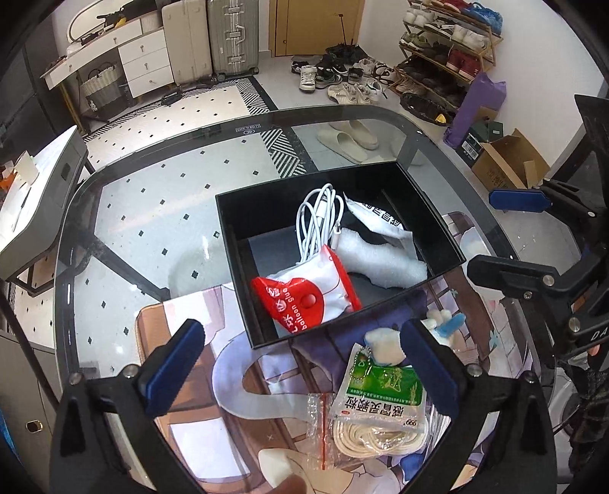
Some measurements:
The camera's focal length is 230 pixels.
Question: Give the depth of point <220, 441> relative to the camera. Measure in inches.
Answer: The distance from the camera to point <220, 441> is 5.5 in.

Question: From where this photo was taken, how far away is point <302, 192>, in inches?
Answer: Looking through the camera, point <302, 192> is about 7.6 in away.

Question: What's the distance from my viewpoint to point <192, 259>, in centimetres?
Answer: The camera is separated from point <192, 259> by 64.2 cm.

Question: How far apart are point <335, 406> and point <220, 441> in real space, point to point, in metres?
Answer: The straight-line distance between point <335, 406> and point <220, 441> is 0.104 m.

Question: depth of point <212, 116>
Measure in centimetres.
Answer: The depth of point <212, 116> is 102.6 cm.

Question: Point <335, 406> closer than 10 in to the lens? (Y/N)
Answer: Y.

